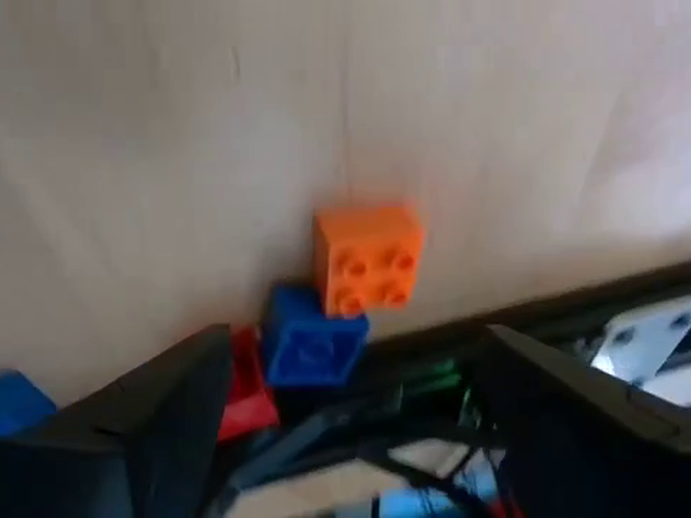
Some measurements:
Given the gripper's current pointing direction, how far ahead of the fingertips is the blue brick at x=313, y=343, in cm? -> ~4.9 centimetres
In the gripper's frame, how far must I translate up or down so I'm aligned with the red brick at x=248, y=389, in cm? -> Down 4.4 centimetres
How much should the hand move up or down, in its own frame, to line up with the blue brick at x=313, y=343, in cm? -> Down 2.9 centimetres
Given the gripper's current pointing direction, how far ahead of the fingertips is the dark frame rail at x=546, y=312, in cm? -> ~9.3 centimetres
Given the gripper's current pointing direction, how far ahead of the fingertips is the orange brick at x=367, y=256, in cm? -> ~4.3 centimetres
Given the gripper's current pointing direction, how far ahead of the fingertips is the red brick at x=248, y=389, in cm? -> ~4.2 centimetres
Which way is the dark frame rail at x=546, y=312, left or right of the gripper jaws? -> Right
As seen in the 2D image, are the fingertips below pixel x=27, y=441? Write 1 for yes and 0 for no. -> 0
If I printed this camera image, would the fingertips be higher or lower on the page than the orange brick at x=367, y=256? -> Lower
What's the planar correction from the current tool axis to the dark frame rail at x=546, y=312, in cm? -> Right 9.5 centimetres, down 4.0 centimetres
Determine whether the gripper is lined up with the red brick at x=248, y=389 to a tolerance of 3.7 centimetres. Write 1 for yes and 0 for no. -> 0
